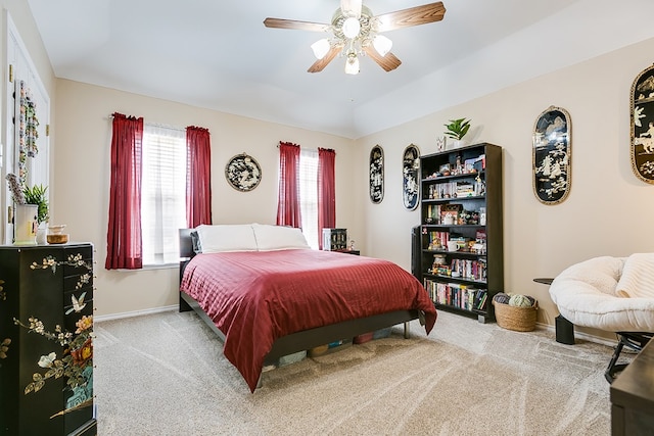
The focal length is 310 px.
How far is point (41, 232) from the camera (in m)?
1.63
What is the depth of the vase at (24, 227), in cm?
151.3
